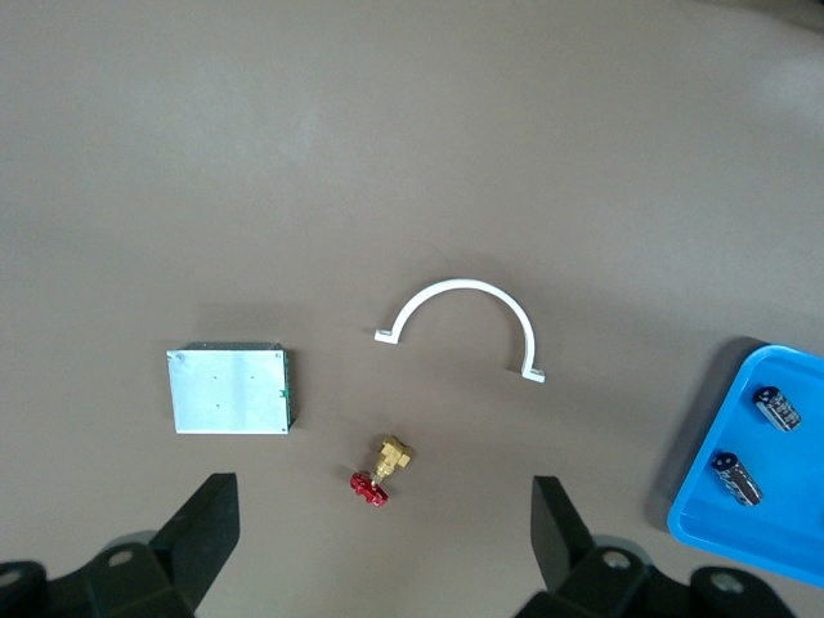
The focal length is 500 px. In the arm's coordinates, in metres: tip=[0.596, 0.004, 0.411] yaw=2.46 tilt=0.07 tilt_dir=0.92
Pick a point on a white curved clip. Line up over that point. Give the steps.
White curved clip: at (533, 374)
Where the gripper would land: (406, 313)
Gap right in the image ≈ 0.143 m
Gap up in the image ≈ -0.071 m
Image right, in the arm's axes = (cos(yaw), sin(yaw)) = (cos(2.46), sin(2.46)) = (-0.777, 0.630)
Image up, in the arm's axes = (-sin(yaw), cos(yaw)) = (-0.630, -0.777)
Move = gap right * image right + gap up * image up = 0.143 * (-0.777, 0.630) + (-0.071) * (-0.630, -0.777) = (-0.066, 0.145) m
Goal = tip + move = (0.596, 0.004) + (-0.066, 0.145) = (0.530, 0.149) m
Distance to move = sqrt((-0.066)^2 + 0.145^2) = 0.159 m
Lined up before moving (within 0.02 m)? 0.159 >= 0.02, so no
